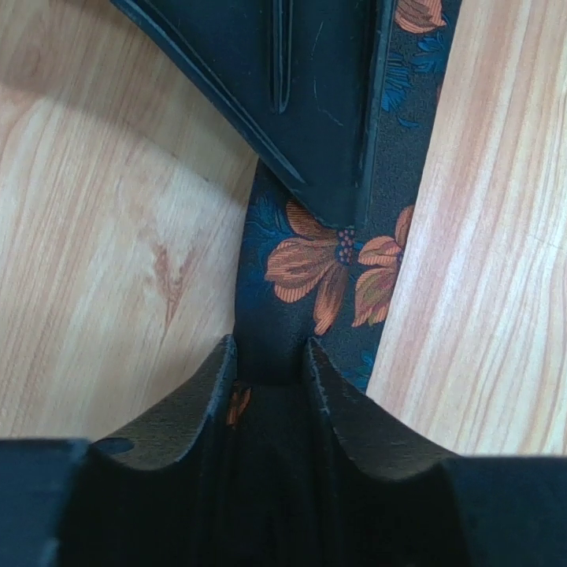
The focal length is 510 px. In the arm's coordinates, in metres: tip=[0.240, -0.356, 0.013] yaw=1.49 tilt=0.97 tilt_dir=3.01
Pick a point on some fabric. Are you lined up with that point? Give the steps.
Fabric: at (316, 270)
Where the gripper would land if it went straight down: (269, 353)
Error right in the image ≈ 0.013 m
Error up in the image ≈ 0.023 m
Image right, in the arm's axes = (cos(yaw), sin(yaw)) = (cos(1.49), sin(1.49)) = (0.081, 0.997)
Image up, in the arm's axes = (-sin(yaw), cos(yaw)) = (-0.997, 0.081)
Move = error right × image right + error up × image up = 0.013 × (0.081, 0.997) + 0.023 × (-0.997, 0.081) = (-0.022, 0.015) m
New position = tip + move = (0.240, -0.356) + (-0.022, 0.015) = (0.218, -0.341) m
Length of the move = √((-0.022)² + 0.015²) = 0.027 m
Lined up (within 0.02 m)? 0.027 ≥ 0.02, so no
